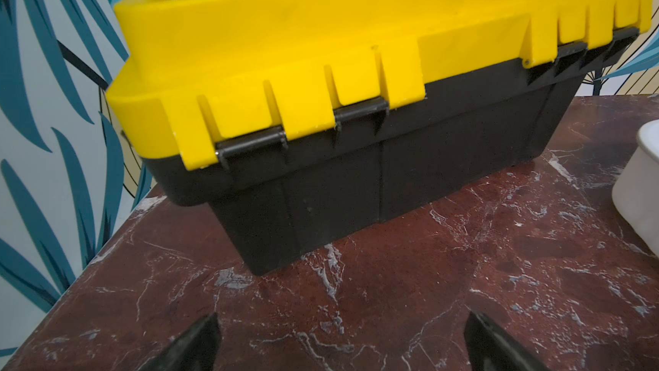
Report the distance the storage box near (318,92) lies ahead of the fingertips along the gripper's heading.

About 5.9 centimetres.

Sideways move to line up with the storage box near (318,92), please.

Left by 1.0 centimetres.

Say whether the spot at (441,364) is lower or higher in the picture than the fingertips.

Lower.

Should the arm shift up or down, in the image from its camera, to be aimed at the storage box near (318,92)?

Up.

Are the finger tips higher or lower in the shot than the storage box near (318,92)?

Lower.

